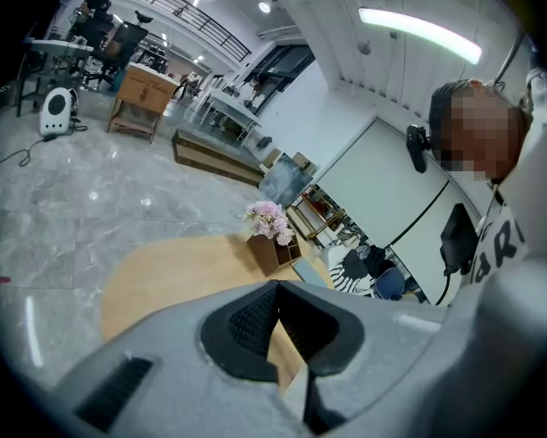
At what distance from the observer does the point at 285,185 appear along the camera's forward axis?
2.100 metres

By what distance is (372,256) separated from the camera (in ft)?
6.112

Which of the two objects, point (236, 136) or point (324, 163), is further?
point (236, 136)

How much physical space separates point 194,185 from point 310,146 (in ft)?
7.308

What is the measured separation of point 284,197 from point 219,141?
1508 mm

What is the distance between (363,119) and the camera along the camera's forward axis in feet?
5.982

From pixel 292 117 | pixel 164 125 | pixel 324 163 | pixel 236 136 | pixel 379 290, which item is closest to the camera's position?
pixel 164 125

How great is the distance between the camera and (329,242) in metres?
2.181

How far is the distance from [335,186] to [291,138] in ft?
4.734

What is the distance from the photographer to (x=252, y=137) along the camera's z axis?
301.0 cm

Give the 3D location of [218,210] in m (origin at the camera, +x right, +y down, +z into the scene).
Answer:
(-0.556, -0.087, 1.298)

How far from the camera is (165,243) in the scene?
12.07 inches

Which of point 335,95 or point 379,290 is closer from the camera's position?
point 379,290

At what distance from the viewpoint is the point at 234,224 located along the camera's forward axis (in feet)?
4.312

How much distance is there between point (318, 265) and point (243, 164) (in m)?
2.137

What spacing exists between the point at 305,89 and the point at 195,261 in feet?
13.222

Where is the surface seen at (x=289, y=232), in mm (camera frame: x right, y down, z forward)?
(50, 42, 417)

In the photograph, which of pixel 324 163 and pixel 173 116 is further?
pixel 324 163

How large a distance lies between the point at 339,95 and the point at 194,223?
3461mm

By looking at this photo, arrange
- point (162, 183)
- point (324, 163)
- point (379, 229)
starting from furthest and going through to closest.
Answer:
1. point (324, 163)
2. point (379, 229)
3. point (162, 183)

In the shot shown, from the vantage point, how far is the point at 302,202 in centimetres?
247.2

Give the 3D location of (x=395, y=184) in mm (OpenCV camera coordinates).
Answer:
(2075, -574, 1752)

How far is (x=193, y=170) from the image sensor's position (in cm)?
143.7
